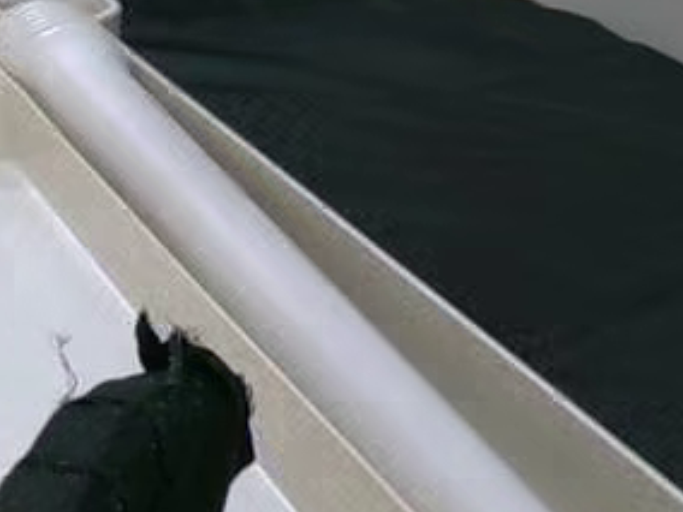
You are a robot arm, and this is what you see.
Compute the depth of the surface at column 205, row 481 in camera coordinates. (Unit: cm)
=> 9.3 cm.
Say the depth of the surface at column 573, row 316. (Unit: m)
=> 0.317 m.
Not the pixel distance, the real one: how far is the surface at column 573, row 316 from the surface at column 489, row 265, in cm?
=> 3.8 cm.
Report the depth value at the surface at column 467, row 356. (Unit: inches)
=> 10.7 in.
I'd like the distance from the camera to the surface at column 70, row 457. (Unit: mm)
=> 78 mm.
